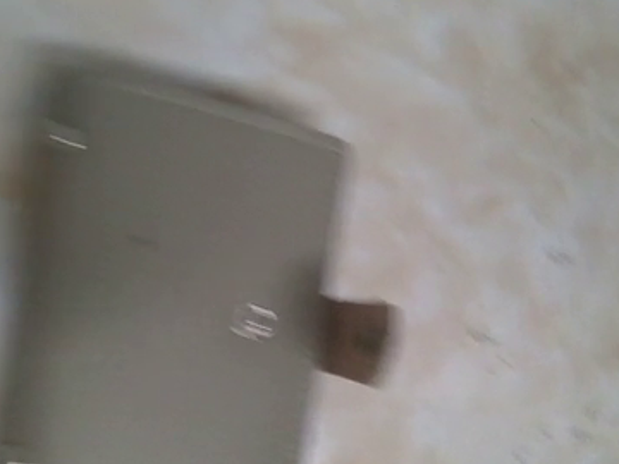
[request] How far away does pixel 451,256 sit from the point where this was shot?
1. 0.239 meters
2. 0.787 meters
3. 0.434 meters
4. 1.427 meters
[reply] 1
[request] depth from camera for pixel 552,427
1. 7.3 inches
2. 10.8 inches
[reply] 2
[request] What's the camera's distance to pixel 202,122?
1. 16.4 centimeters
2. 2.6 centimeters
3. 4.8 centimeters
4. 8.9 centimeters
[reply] 1
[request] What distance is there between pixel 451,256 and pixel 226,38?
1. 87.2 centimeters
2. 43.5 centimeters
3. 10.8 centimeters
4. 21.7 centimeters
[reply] 3
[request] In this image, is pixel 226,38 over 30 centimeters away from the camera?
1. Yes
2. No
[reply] 2
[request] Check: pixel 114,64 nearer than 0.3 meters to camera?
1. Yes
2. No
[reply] 1
